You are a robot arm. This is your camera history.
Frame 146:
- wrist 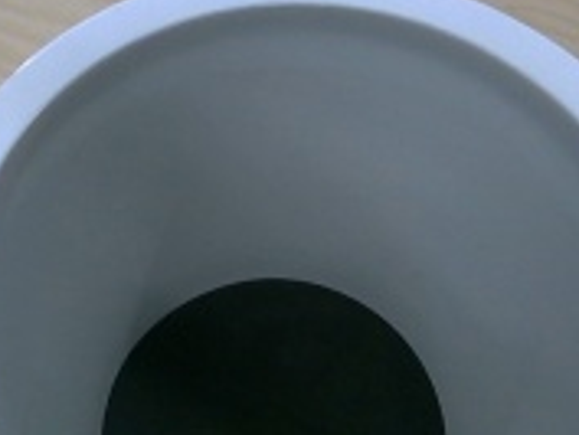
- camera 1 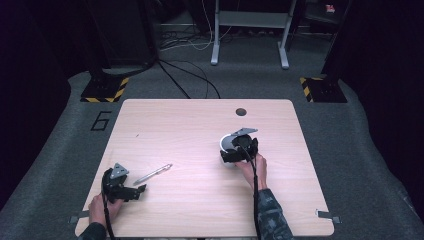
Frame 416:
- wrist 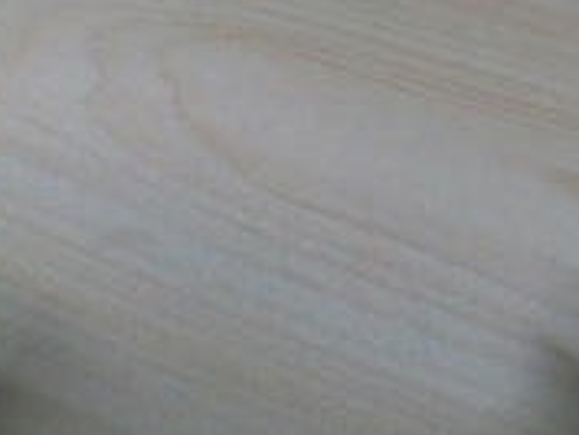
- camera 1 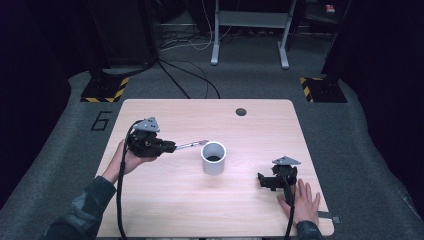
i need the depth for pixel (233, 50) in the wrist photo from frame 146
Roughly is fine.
Roughly 8 cm.
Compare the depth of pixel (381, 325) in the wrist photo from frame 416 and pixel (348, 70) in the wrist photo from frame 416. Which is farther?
Pixel (348, 70) in the wrist photo from frame 416.
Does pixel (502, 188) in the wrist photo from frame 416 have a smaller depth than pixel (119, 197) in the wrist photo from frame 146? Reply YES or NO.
NO.
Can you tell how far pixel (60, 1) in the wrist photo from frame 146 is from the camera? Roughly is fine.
Roughly 22 cm.
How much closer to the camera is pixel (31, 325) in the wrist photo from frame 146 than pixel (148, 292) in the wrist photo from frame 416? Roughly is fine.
2 cm.
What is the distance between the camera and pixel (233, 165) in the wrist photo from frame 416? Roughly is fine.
Roughly 12 cm.
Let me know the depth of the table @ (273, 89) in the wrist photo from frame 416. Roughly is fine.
Roughly 13 cm.
